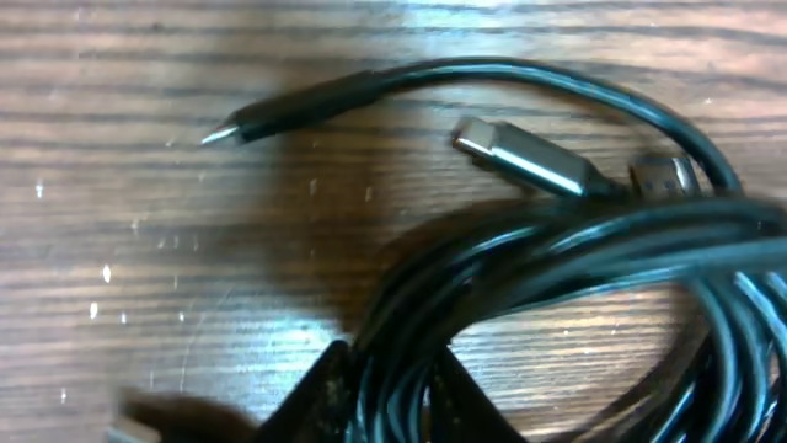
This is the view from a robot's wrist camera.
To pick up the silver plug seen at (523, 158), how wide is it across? The true width of the silver plug seen at (523, 158) is 1.0 cm.
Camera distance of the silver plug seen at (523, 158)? The depth of the silver plug seen at (523, 158) is 9.3 cm.
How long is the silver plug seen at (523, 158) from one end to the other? In real life, the silver plug seen at (523, 158) is about 3.9 cm long.
